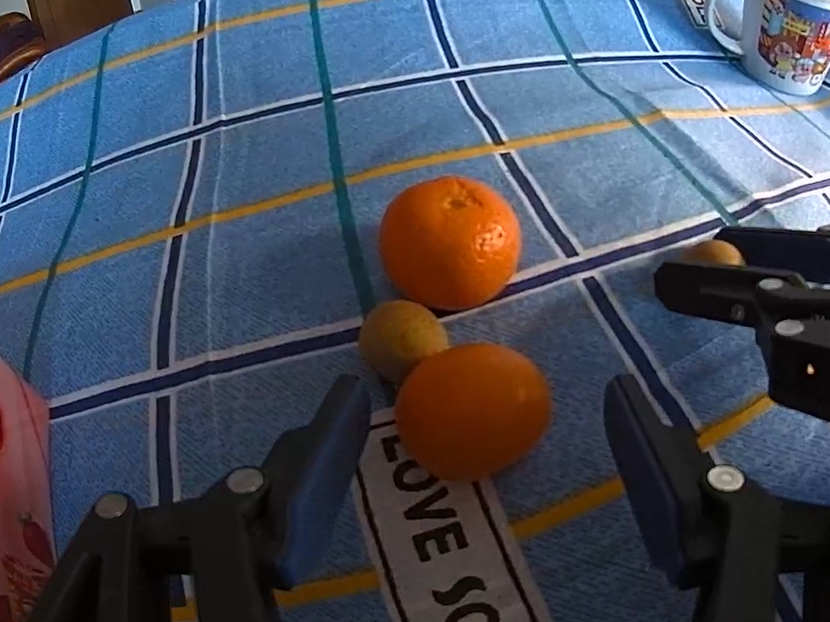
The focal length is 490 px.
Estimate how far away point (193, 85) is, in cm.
23.9
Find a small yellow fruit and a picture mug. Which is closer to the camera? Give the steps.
Small yellow fruit: at (403, 338), depth ≈ 13.1 cm
Picture mug: at (790, 24), depth ≈ 26.5 cm
Depths: 13.1 < 26.5
Closer to the camera: small yellow fruit
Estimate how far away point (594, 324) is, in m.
0.16
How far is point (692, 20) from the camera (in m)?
0.34
